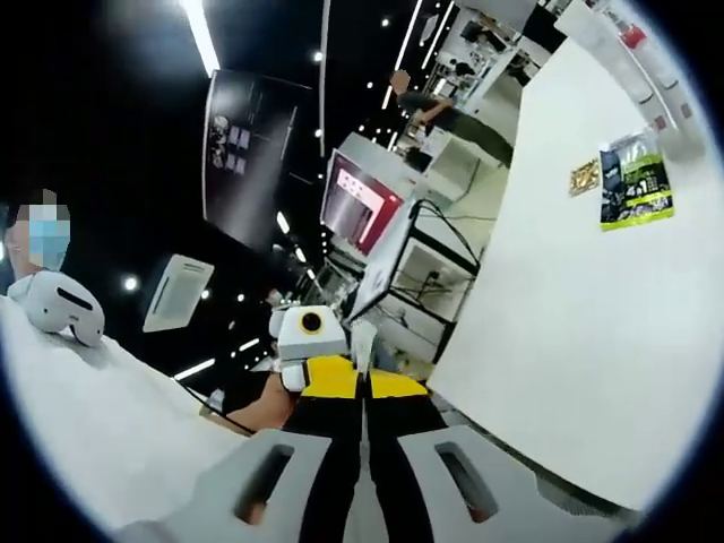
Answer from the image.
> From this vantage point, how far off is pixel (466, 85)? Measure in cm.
360.6 centimetres.
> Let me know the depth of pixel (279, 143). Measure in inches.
21.2 inches.
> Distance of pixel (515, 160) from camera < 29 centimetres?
No.
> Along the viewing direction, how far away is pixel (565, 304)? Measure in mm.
207 millimetres.
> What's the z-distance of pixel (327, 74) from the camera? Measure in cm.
277.4 centimetres.
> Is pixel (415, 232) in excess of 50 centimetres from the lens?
Yes.
